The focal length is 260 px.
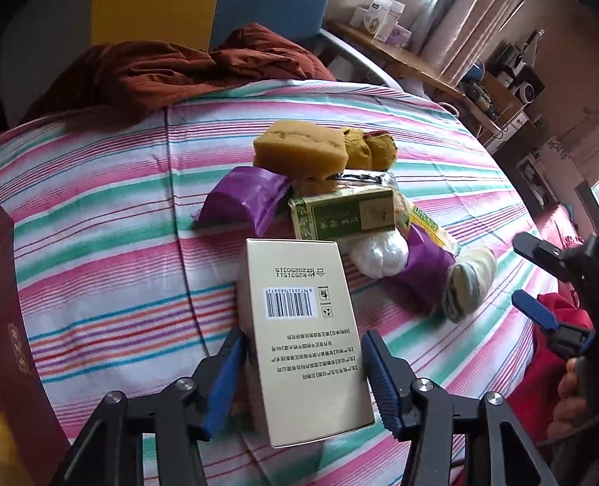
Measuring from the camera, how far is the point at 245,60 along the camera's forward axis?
0.807ft

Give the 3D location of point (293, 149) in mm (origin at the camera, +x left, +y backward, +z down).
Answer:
(4, -172, -66)

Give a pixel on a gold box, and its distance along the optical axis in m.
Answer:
[304,339], 0.101 m

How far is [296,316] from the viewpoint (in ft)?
0.347

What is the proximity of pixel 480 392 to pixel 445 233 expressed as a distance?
16.5cm

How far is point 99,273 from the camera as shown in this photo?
127mm

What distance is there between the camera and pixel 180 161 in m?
0.193

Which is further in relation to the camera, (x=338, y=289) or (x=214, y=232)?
(x=214, y=232)

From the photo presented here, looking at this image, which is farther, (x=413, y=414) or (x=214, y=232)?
(x=214, y=232)

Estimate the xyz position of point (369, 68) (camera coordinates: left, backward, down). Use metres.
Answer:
(-0.188, -0.562, -0.489)

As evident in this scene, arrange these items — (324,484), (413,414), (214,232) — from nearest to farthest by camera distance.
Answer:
(413,414), (324,484), (214,232)

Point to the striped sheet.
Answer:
[97,248]

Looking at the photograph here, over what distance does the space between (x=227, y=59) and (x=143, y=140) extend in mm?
144

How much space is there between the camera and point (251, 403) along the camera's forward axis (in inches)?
4.43

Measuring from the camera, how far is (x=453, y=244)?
22.2cm

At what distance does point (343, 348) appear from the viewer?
10.3 cm

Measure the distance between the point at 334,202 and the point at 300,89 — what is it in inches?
9.60

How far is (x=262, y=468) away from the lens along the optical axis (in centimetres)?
10.0

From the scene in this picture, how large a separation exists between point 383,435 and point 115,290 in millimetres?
199
